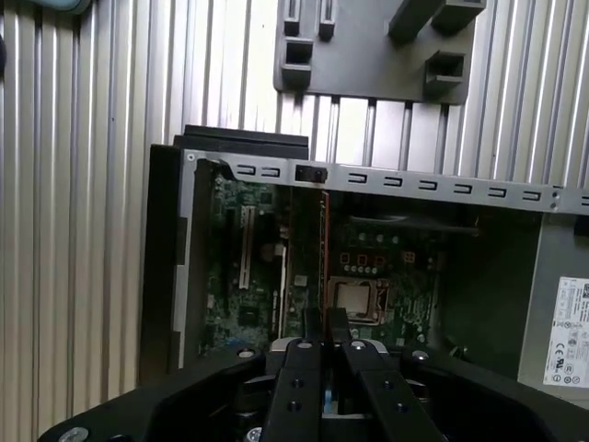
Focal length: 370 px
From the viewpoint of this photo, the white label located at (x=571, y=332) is 0.251 m away.
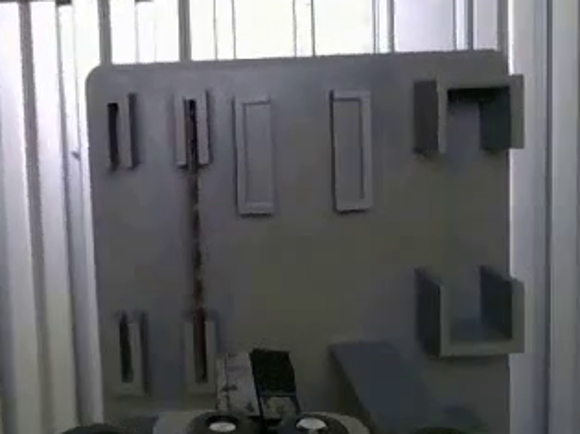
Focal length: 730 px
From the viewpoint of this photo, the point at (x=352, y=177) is 0.359 m away.
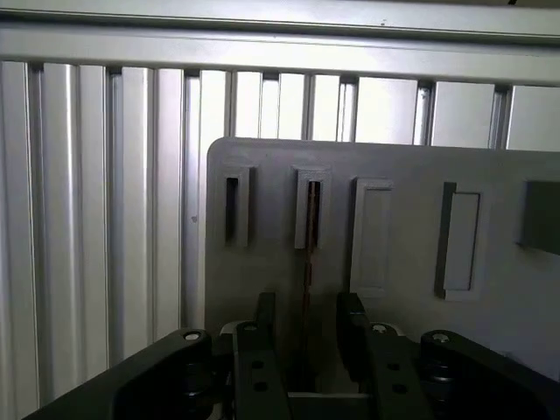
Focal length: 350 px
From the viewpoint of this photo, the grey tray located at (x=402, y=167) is 0.169 m away.
